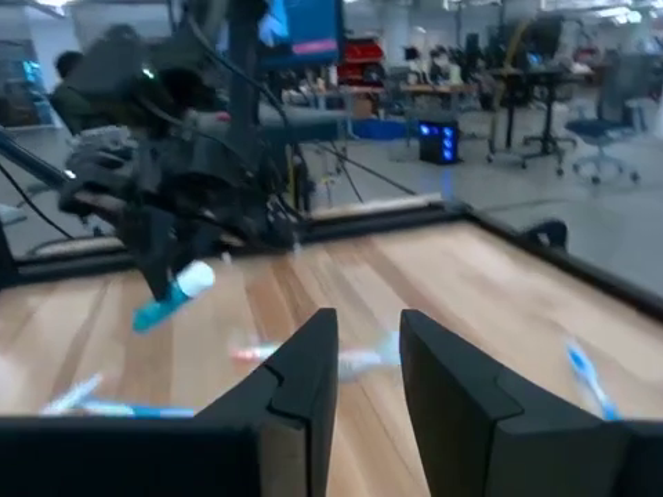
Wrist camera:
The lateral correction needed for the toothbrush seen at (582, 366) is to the right.
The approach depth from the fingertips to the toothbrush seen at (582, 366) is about 23 centimeters.
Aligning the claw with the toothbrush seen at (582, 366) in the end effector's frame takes 21 centimeters to the right and 18 centimeters down.
